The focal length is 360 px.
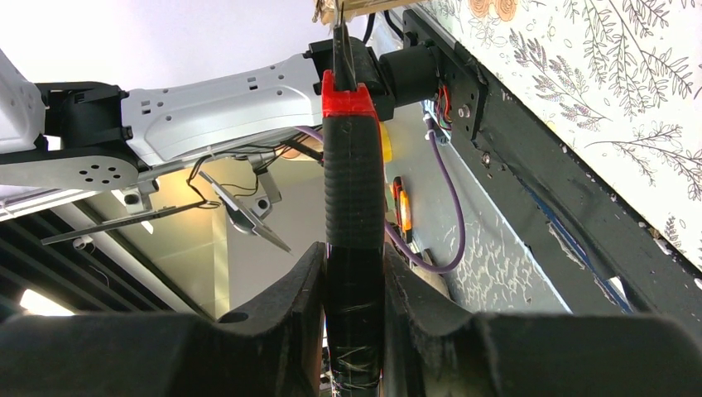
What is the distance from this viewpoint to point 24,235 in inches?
87.94

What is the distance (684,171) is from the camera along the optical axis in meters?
0.182

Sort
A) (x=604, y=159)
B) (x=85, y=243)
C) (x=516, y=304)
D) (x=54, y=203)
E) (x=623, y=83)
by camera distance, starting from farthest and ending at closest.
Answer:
(x=85, y=243) → (x=54, y=203) → (x=516, y=304) → (x=604, y=159) → (x=623, y=83)

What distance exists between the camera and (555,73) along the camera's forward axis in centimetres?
24.7

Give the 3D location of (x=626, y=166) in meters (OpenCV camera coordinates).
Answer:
(0.164, -0.022, 0.214)

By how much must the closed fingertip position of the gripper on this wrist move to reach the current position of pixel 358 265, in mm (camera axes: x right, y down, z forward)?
(2, 0, -44)

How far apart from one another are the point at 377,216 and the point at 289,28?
633mm

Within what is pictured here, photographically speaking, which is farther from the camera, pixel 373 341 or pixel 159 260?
pixel 159 260

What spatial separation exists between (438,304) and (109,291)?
350.2cm

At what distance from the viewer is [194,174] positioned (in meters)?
0.778

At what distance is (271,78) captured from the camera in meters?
0.362

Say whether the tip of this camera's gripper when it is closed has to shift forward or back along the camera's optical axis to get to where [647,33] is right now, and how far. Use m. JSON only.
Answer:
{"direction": "forward", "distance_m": 0.030}

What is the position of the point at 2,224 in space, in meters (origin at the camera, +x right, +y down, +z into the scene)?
(-2.102, 0.132, 2.120)

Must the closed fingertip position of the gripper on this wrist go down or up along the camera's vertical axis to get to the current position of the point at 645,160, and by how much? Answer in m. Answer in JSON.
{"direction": "up", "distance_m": 0.042}

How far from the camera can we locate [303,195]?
2.525 meters

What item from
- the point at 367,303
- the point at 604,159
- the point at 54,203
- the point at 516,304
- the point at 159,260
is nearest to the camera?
the point at 367,303

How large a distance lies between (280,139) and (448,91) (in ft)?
1.504

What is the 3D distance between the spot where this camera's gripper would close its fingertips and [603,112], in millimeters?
185

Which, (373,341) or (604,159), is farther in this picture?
(604,159)

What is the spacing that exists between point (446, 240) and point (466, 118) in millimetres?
256

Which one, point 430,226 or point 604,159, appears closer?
point 604,159

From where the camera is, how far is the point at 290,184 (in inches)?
103.71

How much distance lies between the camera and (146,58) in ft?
2.007

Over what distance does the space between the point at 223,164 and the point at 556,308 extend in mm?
763

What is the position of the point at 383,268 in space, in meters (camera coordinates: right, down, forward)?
(0.009, 0.020, 0.108)

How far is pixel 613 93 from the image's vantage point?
8.22 inches

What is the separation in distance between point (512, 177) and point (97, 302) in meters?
3.269
